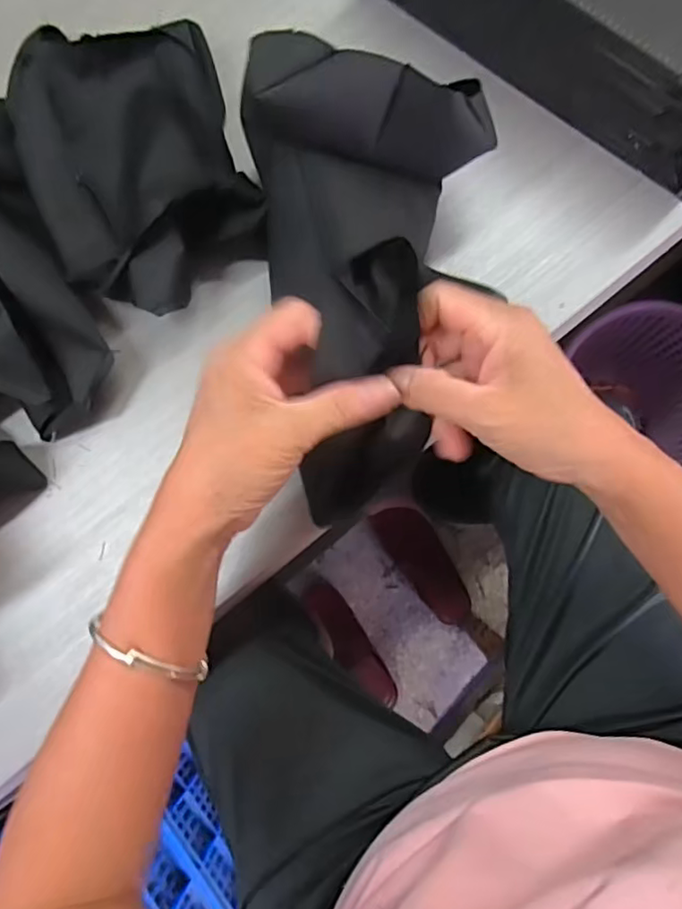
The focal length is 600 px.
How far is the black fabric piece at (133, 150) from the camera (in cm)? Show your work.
Edge pixels: (52, 27), (157, 315)
True size ~ 20.7 cm
Size in pixels = sqrt((157 - 52)**2 + (315 - 27)**2) = 307 px
Distance = focal length * true size / size in pixels = 600 * 20.7 / 307 = 40.5 cm
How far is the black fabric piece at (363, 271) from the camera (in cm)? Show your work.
Edge pixels: (267, 32), (348, 516)
True size ~ 27.5 cm
Size in pixels = sqrt((348 - 267)**2 + (516 - 32)**2) = 491 px
Distance = focal length * true size / size in pixels = 600 * 27.5 / 491 = 33.6 cm
